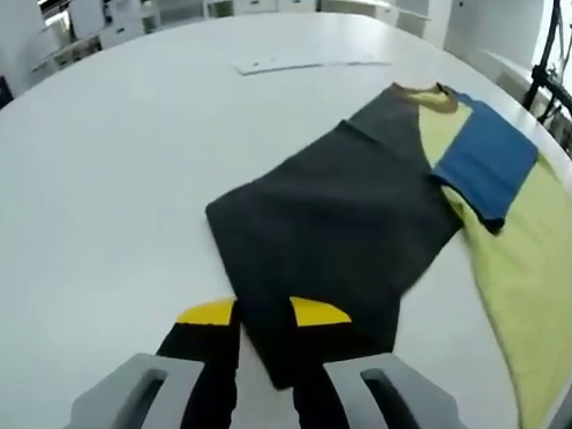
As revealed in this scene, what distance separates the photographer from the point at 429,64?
1.354ft

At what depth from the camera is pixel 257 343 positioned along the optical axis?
4.63 inches

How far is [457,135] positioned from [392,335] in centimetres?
24.6

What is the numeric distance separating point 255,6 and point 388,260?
2.332m

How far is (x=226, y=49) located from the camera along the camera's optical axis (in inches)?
14.92

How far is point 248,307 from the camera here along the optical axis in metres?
0.128

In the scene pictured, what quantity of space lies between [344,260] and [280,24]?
0.655 meters

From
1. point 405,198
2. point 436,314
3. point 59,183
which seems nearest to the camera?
point 436,314

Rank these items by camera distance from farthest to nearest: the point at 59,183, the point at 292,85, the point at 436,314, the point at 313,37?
the point at 313,37, the point at 292,85, the point at 59,183, the point at 436,314

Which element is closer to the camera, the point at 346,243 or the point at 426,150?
the point at 346,243

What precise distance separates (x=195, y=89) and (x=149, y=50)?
0.349 m

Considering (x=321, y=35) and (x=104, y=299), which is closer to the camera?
(x=104, y=299)

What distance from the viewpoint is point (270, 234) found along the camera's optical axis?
0.153 metres

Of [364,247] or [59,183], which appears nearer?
[364,247]

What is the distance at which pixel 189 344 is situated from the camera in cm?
7.6

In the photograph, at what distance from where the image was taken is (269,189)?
17.4 centimetres

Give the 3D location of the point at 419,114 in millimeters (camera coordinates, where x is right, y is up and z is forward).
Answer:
(166, 118, 251)

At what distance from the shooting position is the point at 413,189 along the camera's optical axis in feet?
0.582

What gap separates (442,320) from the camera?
0.406 ft

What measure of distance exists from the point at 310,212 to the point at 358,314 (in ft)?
0.239

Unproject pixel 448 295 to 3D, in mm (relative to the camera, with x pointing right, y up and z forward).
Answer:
(110, -56, 133)

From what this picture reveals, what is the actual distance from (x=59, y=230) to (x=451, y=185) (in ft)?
1.160

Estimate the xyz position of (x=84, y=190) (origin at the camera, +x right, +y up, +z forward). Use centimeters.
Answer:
(-20.1, 2.1, 18.5)
